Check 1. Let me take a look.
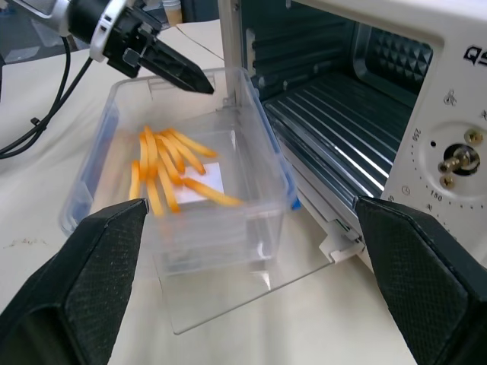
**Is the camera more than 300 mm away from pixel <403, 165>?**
no

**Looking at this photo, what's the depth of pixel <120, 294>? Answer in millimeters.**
77

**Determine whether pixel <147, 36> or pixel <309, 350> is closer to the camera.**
pixel <309, 350>

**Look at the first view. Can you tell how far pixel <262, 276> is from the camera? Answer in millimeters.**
242

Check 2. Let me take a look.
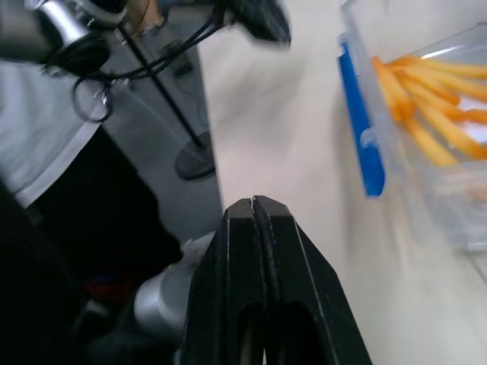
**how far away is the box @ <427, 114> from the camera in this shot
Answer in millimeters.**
206

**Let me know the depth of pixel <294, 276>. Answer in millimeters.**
62

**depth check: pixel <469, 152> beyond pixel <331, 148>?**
no

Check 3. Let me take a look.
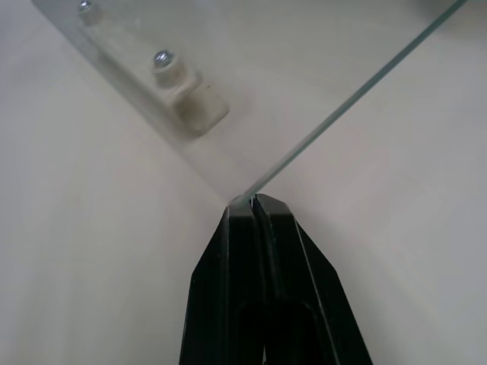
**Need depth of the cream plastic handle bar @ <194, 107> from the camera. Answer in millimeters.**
121

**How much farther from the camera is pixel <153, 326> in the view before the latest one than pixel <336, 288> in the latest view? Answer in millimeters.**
309

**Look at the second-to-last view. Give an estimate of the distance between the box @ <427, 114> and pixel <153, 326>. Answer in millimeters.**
367

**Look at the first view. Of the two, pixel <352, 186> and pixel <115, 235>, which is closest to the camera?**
pixel <115, 235>

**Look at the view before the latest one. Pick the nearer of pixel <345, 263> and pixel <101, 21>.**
pixel <345, 263>

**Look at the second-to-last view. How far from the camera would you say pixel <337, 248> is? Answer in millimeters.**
200

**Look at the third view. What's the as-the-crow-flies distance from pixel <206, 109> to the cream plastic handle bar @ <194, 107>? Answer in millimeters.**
5

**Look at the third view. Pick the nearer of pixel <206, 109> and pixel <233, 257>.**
pixel <233, 257>

